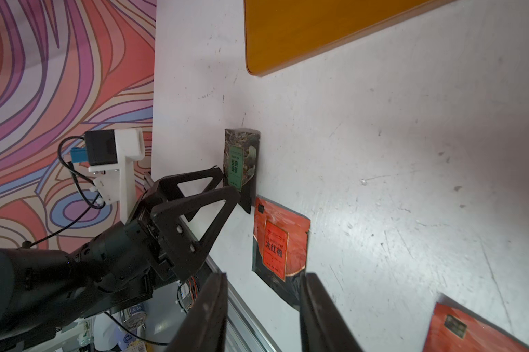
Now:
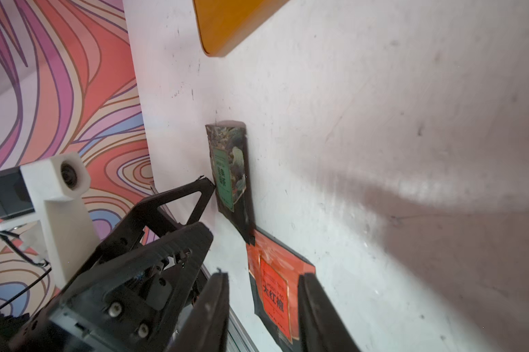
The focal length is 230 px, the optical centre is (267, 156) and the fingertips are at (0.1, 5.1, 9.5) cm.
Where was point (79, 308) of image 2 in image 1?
[159, 222]
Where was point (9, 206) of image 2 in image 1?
[98, 156]
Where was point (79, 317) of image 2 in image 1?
[158, 228]
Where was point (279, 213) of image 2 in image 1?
[288, 186]
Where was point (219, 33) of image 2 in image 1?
[264, 62]
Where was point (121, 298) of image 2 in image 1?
[182, 224]
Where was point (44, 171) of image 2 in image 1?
[130, 135]
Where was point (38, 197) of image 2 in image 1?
[122, 153]
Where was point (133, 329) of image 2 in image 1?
[188, 244]
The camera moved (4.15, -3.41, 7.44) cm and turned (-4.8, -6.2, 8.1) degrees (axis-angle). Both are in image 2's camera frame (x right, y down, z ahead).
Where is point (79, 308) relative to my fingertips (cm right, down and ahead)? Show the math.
Match in image 1: (159, 222)
Lens distortion: small
Without the rotation = (159, 222) rotated by (4.8, 6.2, -8.1) degrees = (198, 211)
Shift in x = 198 − 79 = 119 px
Pixels from centre = 198 − 267 = -69 px
Depth = (focal length × move right − pixels from centre × move ahead) / shift = (230 × 4.15 − (-69) × 7.44) / 119 = (954.5 − (-513.36)) / 119 = 1467.86 / 119 = 12.3 cm
Right of the camera ≈ -10.1 cm
Down from the camera ≈ 7.6 cm
Offset = (right, down, depth) − fingertips = (-10.1, 7.6, 12.3) − (0.1, 5.1, 9.5) = (-10.2, 2.5, 2.8) cm
Is that point where the fingertips would close? no
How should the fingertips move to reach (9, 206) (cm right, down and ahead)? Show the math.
Match in image 1: (98, 156)
Lens distortion: small
Without the rotation = (98, 156) rotated by (4.8, 6.2, -8.1) degrees = (134, 158)
Shift in x = 134 − 9 = 125 px
Pixels from centre = 134 − 267 = -133 px
Depth = (focal length × move right − pixels from centre × move ahead) / shift = (230 × 4.15 − (-133) × 7.44) / 125 = (954.5 − (-989.52)) / 125 = 1944.02 / 125 = 15.6 cm
Right of the camera ≈ -17.6 cm
Down from the camera ≈ 3.2 cm
Offset = (right, down, depth) − fingertips = (-17.6, 3.2, 15.6) − (0.1, 5.1, 9.5) = (-17.7, -1.9, 6.1) cm
Is that point where the fingertips would close? no
